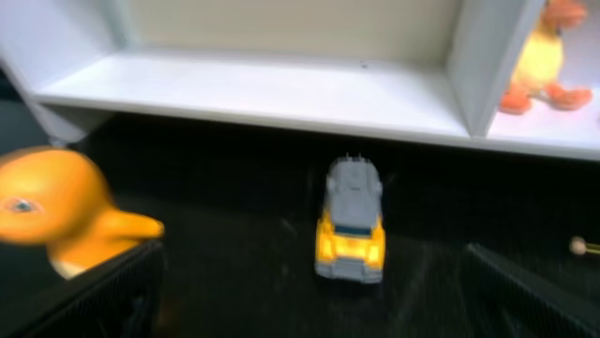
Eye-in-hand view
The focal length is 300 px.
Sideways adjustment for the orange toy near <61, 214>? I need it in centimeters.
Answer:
left: 15.9 cm
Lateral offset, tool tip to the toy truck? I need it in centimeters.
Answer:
right: 4.0 cm
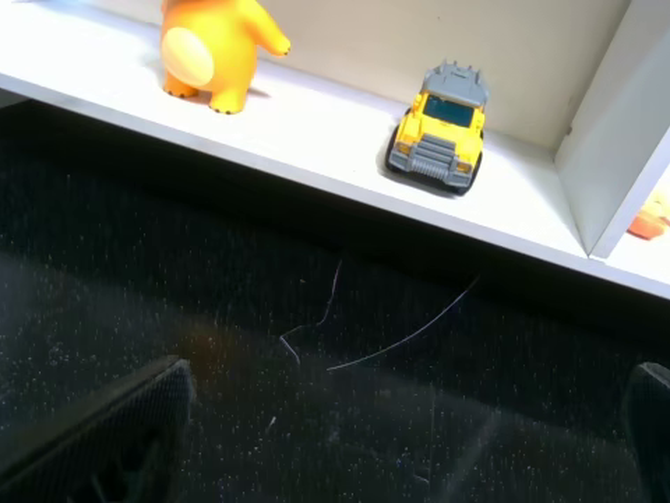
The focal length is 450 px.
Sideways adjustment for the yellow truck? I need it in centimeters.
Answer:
right: 2.1 cm
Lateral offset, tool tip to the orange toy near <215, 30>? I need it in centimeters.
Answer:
left: 12.9 cm
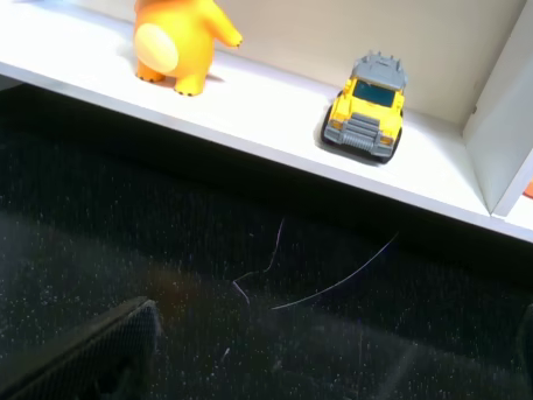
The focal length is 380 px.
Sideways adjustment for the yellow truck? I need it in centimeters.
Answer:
right: 2.1 cm
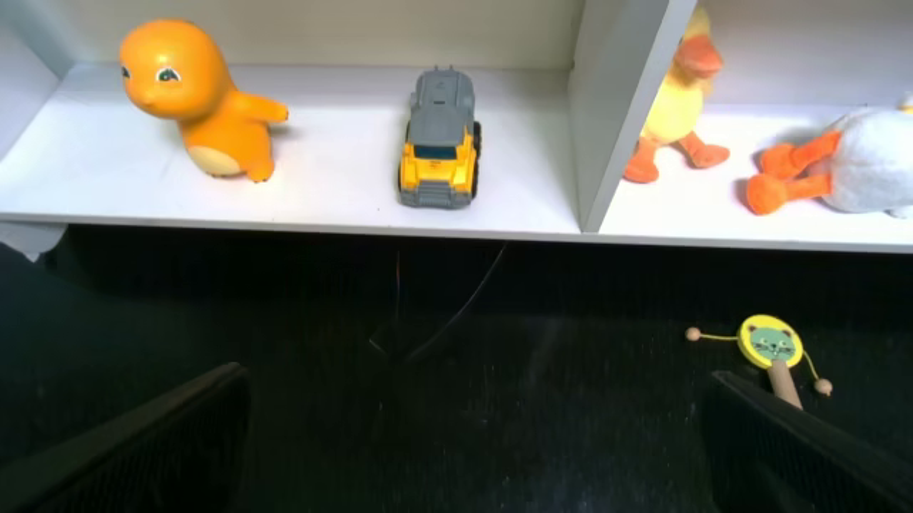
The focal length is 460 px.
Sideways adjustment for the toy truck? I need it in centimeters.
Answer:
left: 2.3 cm
